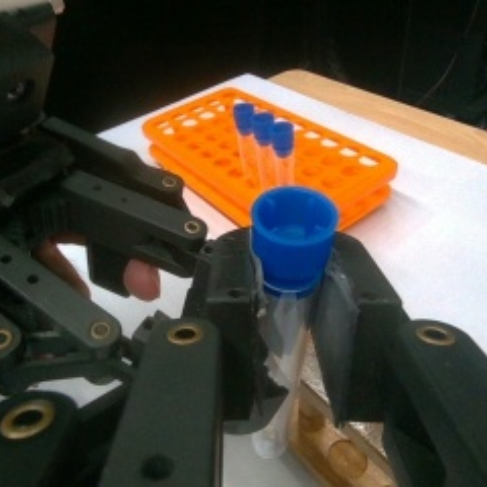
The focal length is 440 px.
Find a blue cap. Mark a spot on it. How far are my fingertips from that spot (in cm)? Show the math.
Where the fingertips would meet: pixel (275, 268), depth ~ 11.2 cm
Blue cap: pixel (293, 210), depth ~ 7.3 cm
Ahead = object depth - fingertip depth = 7.3 - 11.2 = -3.9 cm
Right of the fingertips ~ 0.0 cm
Down from the fingertips ~ -1.2 cm
Distance = sqrt(ahead**2 + right**2 + down**2) = sqrt((-3.9)**2 + 0.0**2 + (-1.2)**2) = 4.1 cm
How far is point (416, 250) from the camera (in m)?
0.352
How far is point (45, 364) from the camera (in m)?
0.110
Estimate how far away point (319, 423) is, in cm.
23.7
